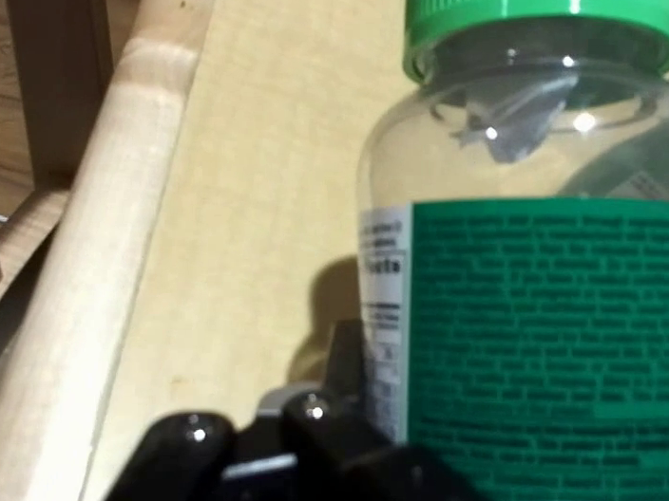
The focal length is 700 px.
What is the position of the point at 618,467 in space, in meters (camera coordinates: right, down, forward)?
(0.044, 0.034, 0.103)

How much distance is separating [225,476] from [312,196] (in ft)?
0.50

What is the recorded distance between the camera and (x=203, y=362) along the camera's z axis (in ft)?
0.67

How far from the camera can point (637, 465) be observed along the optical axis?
104mm

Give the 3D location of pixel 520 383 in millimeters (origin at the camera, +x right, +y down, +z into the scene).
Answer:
(29, 21, 106)

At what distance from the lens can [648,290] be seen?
0.349ft

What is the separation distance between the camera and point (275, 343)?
21.4 centimetres

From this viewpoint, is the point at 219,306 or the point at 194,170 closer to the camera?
the point at 219,306

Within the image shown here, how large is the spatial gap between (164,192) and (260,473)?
137 millimetres

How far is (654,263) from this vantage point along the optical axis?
10.7cm

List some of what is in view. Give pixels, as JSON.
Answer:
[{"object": "clear bottle", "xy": [547, 340]}]

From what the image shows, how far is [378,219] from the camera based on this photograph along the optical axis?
0.418 ft

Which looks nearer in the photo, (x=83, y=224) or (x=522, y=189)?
(x=522, y=189)

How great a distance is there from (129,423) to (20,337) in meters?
0.04

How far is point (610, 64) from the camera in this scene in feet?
0.39

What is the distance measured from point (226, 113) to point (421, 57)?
0.13 meters

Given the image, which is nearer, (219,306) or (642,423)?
(642,423)

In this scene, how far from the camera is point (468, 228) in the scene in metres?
0.11
